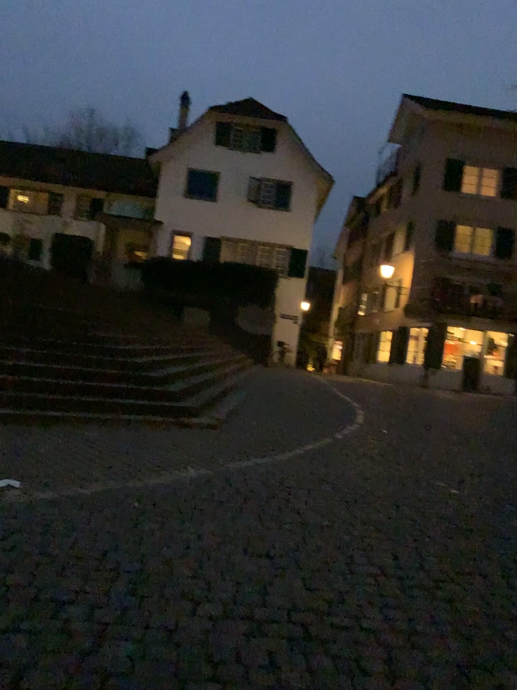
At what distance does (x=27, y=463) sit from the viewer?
481 centimetres

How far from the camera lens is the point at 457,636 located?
267cm

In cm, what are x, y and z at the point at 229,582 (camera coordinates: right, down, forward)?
(-15, 127, 297)

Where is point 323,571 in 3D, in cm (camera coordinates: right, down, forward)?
(37, 133, 326)

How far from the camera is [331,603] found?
2865 mm

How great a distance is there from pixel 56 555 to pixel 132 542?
468mm

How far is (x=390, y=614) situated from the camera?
2814 millimetres

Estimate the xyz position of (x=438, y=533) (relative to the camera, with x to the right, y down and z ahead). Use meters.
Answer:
(1.32, 1.43, 4.17)

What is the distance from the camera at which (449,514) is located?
4.65 metres

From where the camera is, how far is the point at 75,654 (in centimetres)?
217

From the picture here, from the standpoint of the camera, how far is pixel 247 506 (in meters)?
4.38

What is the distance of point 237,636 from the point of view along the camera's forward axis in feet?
8.02

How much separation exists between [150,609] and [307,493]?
248cm

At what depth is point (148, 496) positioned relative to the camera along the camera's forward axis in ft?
14.4
